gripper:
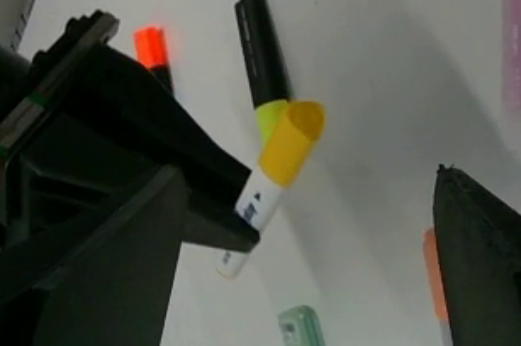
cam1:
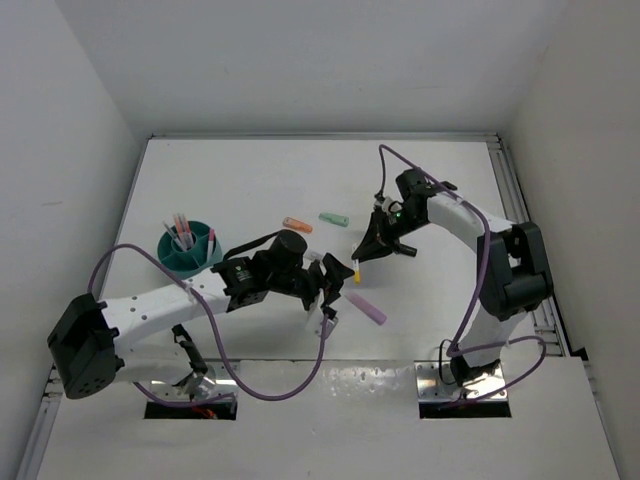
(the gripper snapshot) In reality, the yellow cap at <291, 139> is 0.5 inches wide.
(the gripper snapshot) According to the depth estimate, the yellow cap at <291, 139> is 7.4 inches from the camera.
